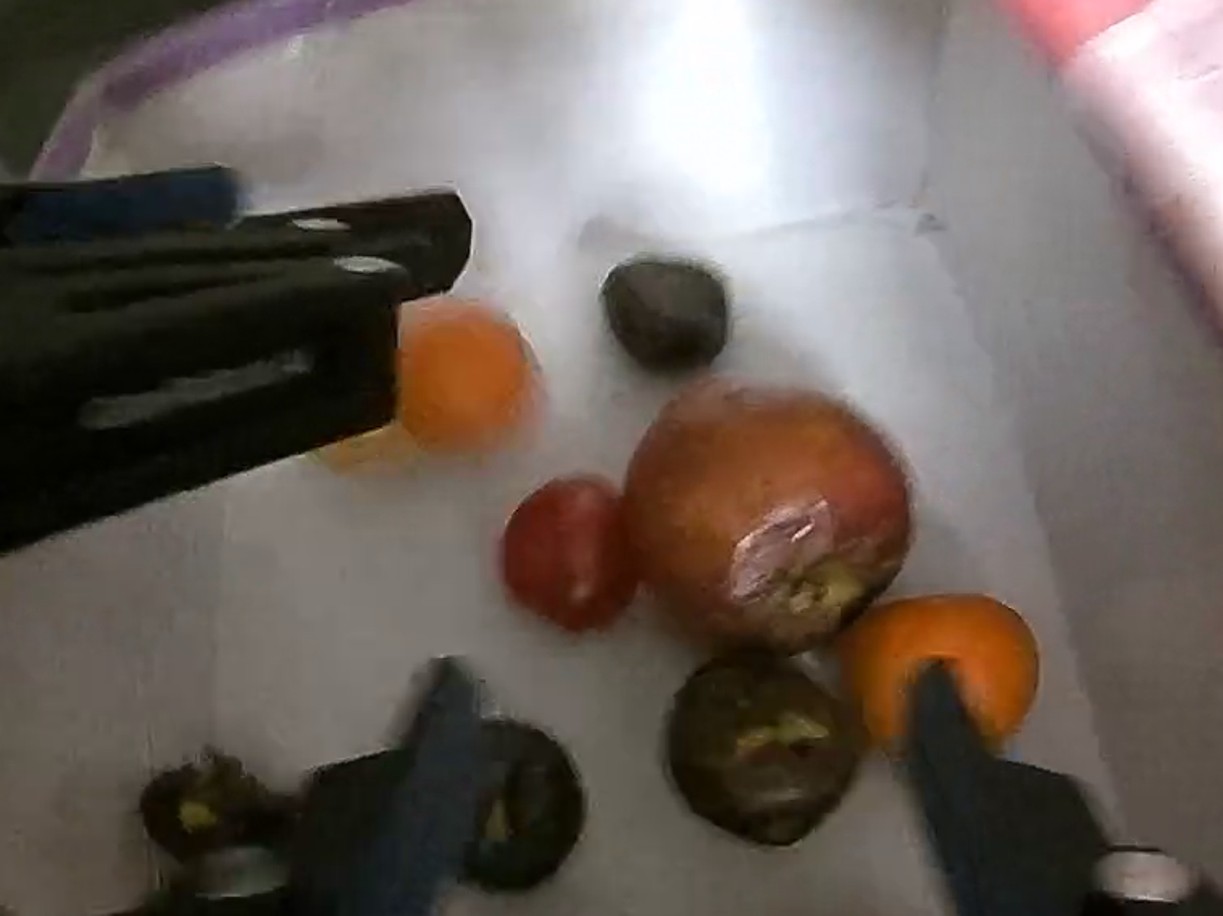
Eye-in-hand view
Where in the image do you see a big reddish pomegranate, and how far from the camera (in millimetres)?
x=768, y=518, 205 mm
At which pixel can you see a dark fruit, and how far away, in millimetres?
x=763, y=744, 207 mm
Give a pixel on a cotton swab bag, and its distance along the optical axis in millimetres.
The camera can't see the cotton swab bag from here.
